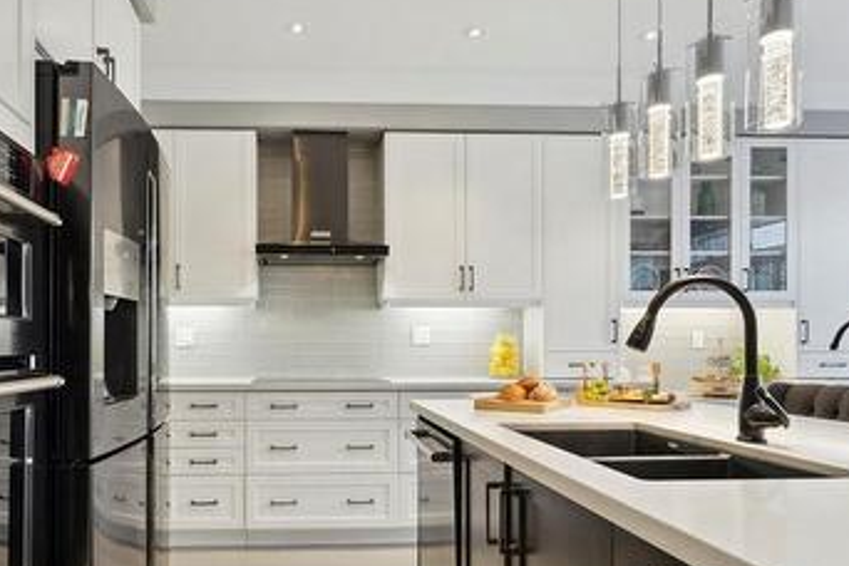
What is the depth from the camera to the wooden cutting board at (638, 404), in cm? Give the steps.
Edges: (574, 404), (690, 403)
Physical span across the view ≈ 39.3 cm
Span in the image = sqrt((690 - 574)^2 + (404 - 403)^2) = 116 px
Focal length ≈ 740 px
Distance = focal length * physical span / span in the image = 740 * 39.3 / 116 = 250.7 cm
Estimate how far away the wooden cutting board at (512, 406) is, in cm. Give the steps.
Edges: (472, 401), (561, 406)
Physical span across the view ≈ 27.9 cm
Span in the image = sqrt((561 - 472)^2 + (406 - 401)^2) = 89 px
Distance = focal length * physical span / span in the image = 740 * 27.9 / 89 = 232.0 cm
